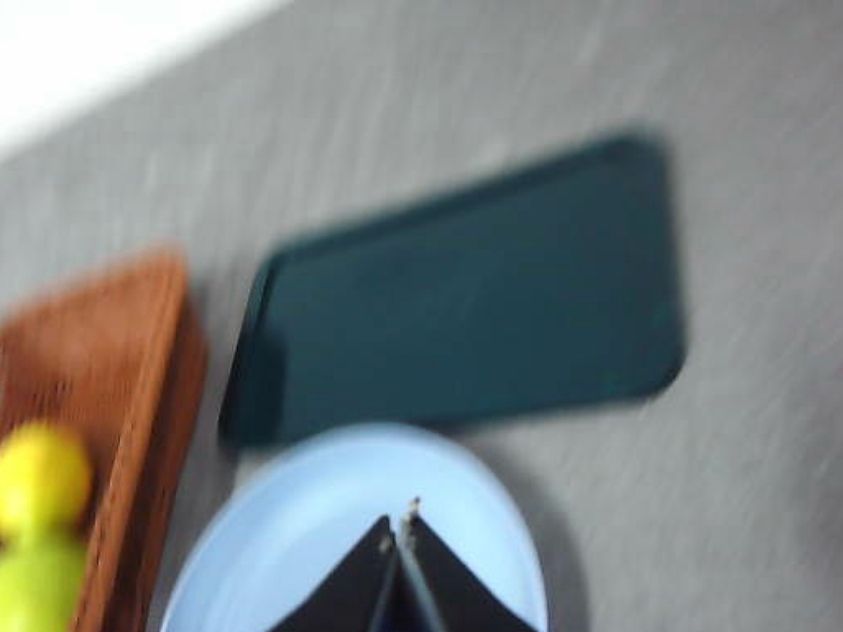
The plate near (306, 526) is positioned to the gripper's left.
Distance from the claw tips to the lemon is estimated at 38 cm.
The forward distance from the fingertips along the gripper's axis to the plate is 22 cm.
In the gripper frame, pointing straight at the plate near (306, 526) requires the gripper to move down.
